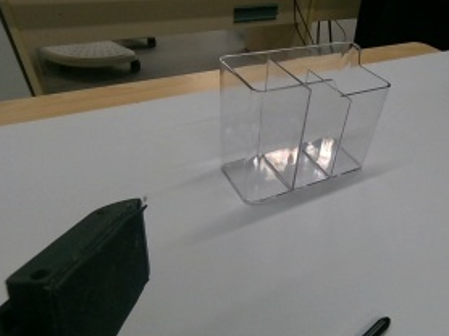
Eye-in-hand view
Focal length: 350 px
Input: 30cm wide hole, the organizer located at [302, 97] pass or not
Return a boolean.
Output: True
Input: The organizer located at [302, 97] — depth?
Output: About 9.5in
